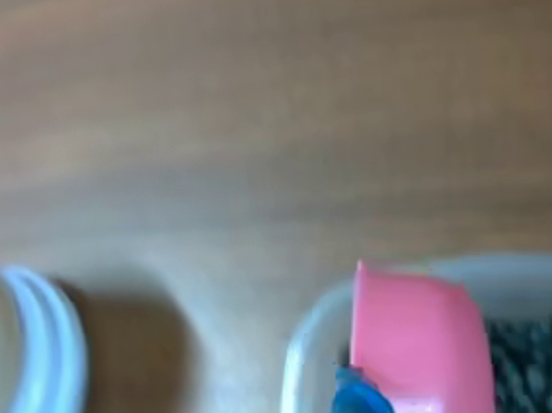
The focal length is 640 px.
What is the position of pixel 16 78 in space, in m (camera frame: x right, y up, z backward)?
(-0.210, 0.104, -0.559)

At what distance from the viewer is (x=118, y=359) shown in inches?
15.80

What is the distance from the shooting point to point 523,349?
0.25m

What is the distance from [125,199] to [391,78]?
0.20 metres

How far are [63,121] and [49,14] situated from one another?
11.8cm

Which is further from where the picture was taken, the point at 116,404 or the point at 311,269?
the point at 116,404

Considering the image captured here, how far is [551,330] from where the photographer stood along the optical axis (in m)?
0.24

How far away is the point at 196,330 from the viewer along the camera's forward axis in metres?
0.38

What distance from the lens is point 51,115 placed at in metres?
0.52

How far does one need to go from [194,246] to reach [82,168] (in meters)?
0.13

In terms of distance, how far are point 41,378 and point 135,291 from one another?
0.07 metres

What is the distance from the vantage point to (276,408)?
0.34 m

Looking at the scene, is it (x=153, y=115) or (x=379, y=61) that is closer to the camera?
(x=379, y=61)

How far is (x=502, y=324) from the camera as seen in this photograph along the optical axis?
0.26 meters

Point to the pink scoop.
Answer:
(424,365)

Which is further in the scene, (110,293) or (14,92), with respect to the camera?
(14,92)

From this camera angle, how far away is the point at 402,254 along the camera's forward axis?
13.12 inches

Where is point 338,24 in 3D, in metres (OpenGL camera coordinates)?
(0.042, 0.117, -0.413)
